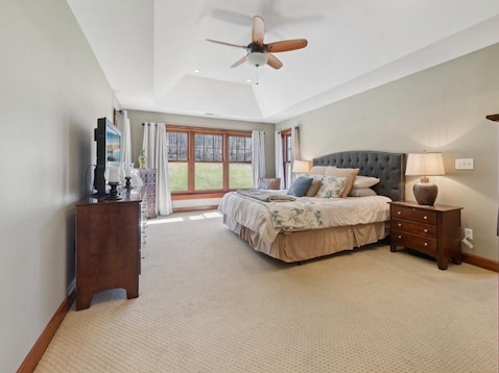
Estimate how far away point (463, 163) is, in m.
2.90
